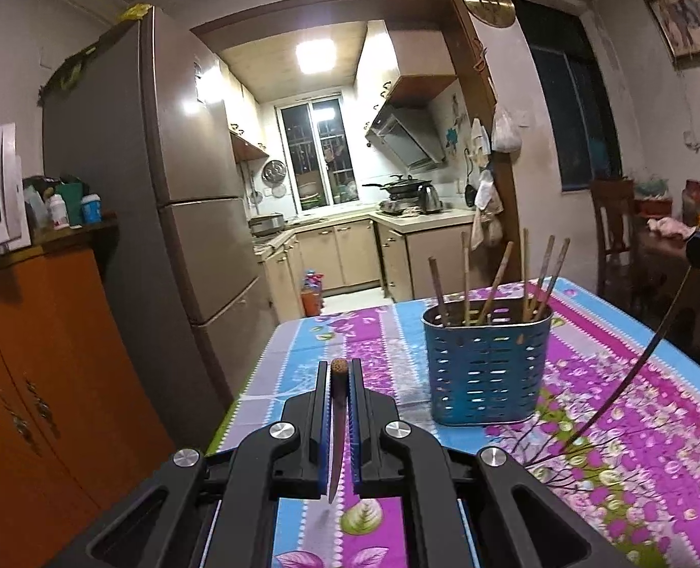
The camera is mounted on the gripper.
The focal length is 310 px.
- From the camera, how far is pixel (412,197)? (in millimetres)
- About 2221 millimetres.
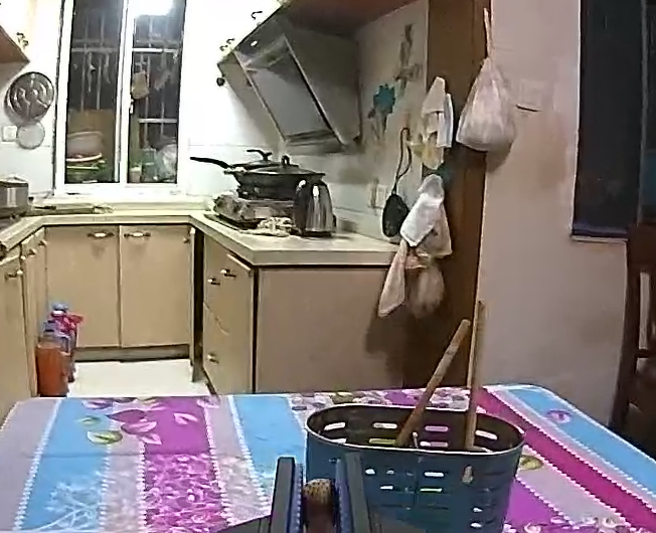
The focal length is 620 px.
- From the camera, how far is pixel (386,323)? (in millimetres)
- About 2009 millimetres.
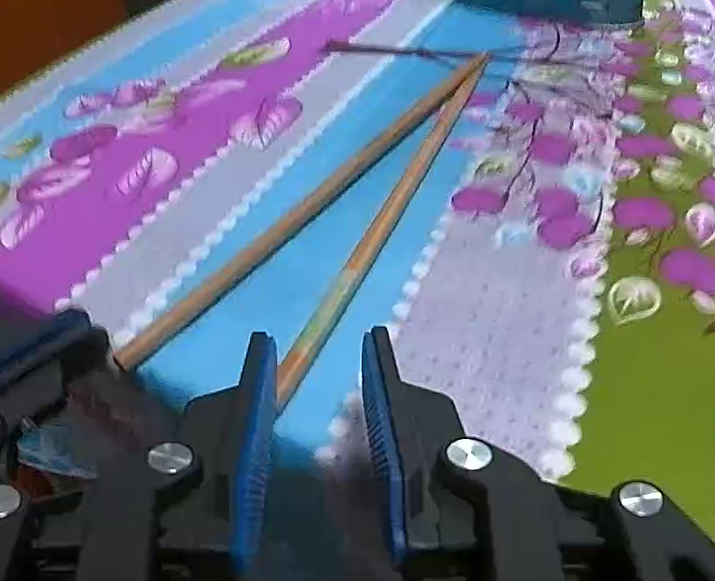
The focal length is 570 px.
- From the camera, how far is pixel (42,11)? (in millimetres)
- About 780 millimetres.
